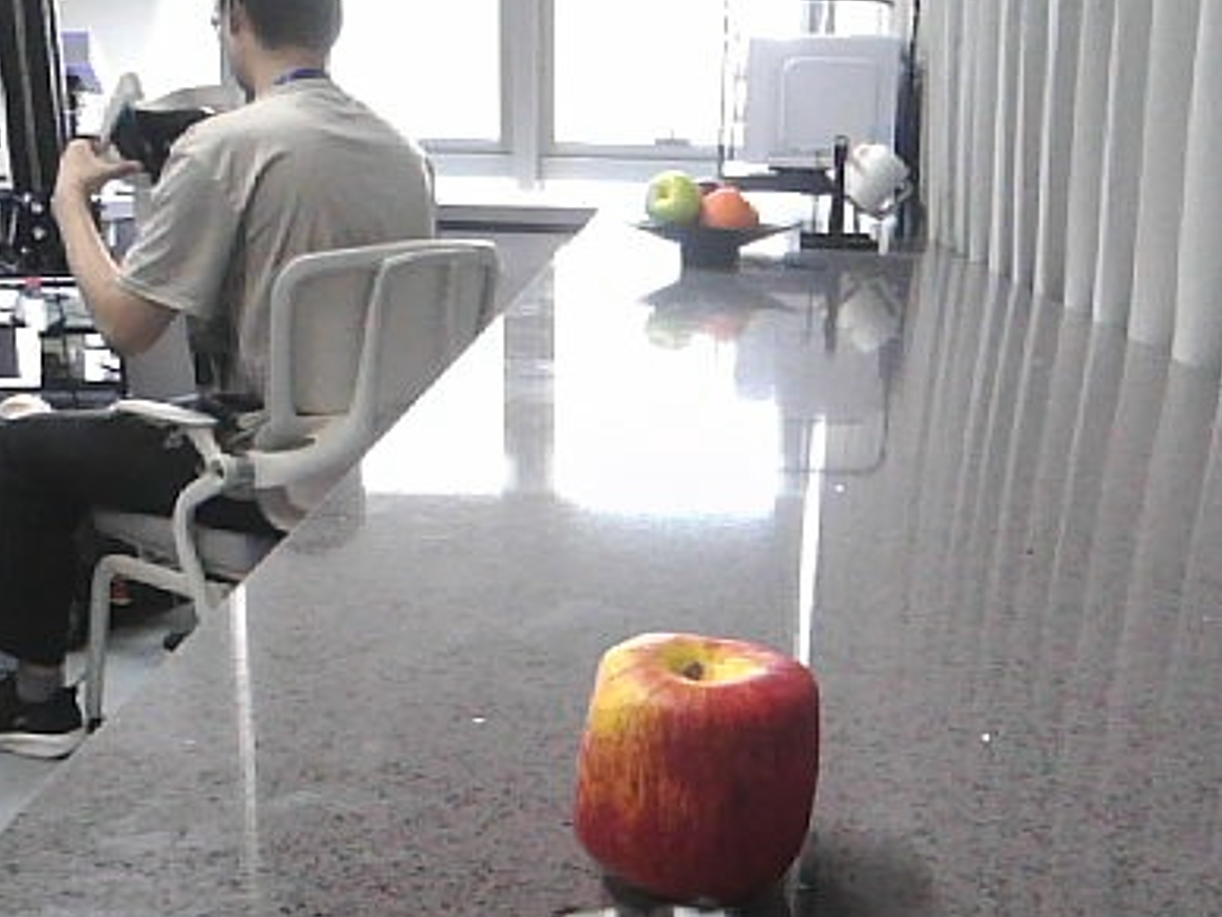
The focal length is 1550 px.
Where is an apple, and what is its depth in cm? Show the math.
Location: (694, 805)
Edges: (579, 757), (814, 779)
Size in pixels = √((814 - 579)² + (779 - 757)²) = 236 px
True size ≈ 6.2 cm
Depth = focal length × true size / size in pixels = 1550 × 6.2 / 236 = 40.7 cm
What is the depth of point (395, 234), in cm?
228.6
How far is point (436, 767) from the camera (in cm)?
50.9
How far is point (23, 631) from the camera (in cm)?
264.7
